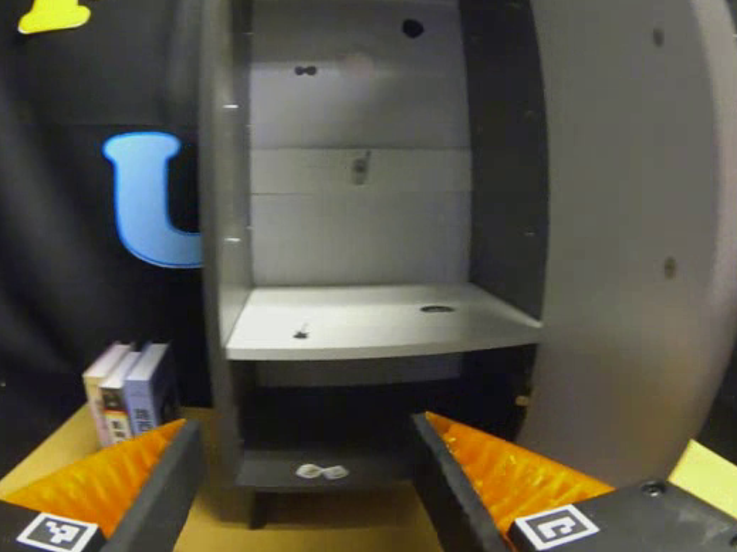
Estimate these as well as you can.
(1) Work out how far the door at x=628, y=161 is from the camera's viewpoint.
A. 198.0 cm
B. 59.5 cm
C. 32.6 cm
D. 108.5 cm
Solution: C.
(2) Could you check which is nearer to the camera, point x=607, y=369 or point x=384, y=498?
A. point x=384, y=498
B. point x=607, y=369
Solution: B.
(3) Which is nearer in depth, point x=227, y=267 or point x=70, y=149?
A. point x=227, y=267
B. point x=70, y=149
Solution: A.
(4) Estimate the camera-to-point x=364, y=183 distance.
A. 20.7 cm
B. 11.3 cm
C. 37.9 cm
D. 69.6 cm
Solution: D.
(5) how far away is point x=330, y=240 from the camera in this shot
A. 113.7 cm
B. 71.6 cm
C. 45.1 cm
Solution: B.
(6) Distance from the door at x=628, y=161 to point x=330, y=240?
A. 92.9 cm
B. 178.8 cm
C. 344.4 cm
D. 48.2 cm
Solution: D.
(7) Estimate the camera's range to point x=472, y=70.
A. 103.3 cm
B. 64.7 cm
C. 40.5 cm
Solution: B.
